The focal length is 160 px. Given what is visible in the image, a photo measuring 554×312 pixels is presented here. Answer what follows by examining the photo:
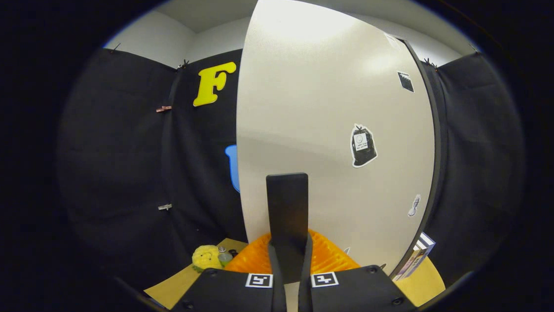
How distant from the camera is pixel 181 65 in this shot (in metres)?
0.82

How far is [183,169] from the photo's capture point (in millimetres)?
839

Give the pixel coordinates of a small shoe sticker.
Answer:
(414, 205)

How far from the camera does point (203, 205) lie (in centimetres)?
83.7

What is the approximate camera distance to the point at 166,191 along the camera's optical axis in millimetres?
788

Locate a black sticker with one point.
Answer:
[363,145]

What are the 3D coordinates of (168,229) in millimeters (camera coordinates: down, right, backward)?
(502, -687, -731)

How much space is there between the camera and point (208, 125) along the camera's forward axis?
31.23 inches

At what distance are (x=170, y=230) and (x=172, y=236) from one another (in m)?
0.05

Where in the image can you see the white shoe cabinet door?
[328, 102]

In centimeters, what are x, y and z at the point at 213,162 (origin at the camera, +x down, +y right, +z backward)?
(3.7, -33.1, -80.2)

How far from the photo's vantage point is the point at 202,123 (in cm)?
80.1

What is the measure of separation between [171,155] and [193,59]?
2.503 ft

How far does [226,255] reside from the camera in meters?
0.48

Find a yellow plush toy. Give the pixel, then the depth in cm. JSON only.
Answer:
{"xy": [205, 256], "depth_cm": 48.9}

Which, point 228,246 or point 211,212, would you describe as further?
point 211,212

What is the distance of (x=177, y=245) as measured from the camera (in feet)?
2.45

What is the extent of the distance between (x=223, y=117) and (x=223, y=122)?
0.106 feet

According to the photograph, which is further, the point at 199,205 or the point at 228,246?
the point at 199,205

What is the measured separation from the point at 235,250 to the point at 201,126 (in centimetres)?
76.3
